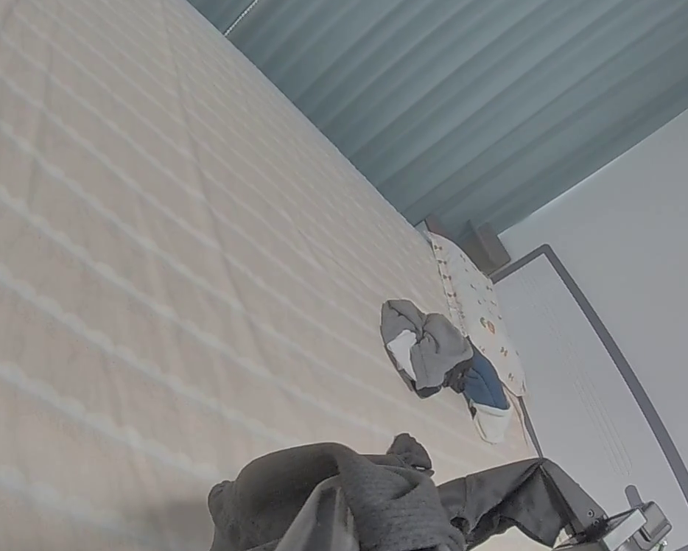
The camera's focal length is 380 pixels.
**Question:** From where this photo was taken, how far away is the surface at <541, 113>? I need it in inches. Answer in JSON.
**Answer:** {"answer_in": 64.0}

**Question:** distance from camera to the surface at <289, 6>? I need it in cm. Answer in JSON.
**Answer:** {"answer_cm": 135.2}

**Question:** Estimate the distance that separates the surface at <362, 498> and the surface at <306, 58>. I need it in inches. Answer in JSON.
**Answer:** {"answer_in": 67.6}

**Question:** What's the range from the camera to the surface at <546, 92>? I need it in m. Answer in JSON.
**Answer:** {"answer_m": 1.563}

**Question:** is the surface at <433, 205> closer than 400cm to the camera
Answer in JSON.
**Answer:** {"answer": true}

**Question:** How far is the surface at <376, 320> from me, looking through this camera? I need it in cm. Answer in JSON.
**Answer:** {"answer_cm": 83.5}

